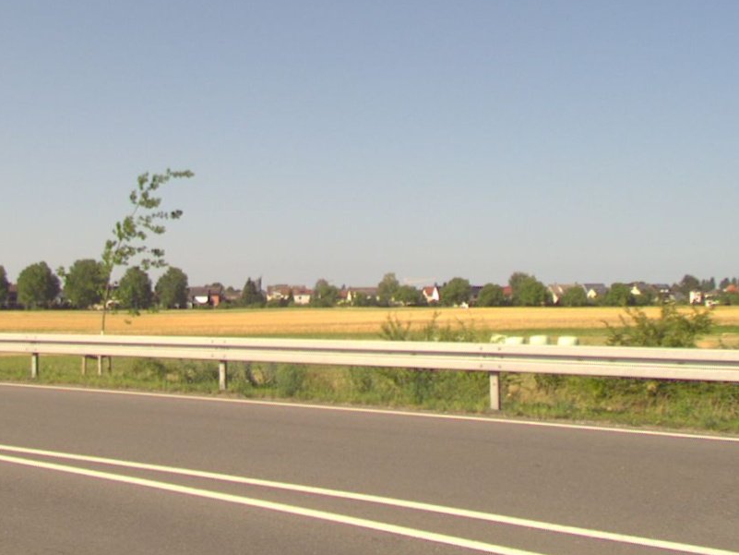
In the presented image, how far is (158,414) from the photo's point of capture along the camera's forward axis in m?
10.7

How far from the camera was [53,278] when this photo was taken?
19393 mm

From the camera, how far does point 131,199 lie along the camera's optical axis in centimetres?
1995

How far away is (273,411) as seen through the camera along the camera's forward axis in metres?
10.9

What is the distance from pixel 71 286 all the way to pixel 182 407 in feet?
32.4

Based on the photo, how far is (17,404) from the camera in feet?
38.4

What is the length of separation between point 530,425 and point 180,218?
12.6 metres

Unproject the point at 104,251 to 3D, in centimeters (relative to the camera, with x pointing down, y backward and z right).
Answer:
(-58, -2025, -601)

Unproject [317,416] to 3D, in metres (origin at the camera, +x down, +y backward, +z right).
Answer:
(1.55, -10.54, -0.61)

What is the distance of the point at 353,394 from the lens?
12.7m

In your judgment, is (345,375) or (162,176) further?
(162,176)

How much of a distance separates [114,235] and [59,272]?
1.48 m

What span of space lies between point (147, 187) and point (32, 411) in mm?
9646

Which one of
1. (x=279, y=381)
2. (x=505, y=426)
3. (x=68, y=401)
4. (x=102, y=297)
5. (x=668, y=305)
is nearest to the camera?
(x=505, y=426)

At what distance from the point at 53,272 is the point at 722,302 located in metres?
17.0

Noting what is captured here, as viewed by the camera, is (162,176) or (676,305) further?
(676,305)

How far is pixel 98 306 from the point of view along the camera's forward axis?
1982 cm

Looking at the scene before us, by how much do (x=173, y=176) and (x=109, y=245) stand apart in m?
2.06

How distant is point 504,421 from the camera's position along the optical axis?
32.7 ft

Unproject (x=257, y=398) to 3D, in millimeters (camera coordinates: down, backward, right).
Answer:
(1570, -12213, -1514)

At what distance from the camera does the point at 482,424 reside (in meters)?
9.75

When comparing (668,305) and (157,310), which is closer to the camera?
(157,310)

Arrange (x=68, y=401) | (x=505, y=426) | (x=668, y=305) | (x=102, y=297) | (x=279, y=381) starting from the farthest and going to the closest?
1. (x=668, y=305)
2. (x=102, y=297)
3. (x=279, y=381)
4. (x=68, y=401)
5. (x=505, y=426)
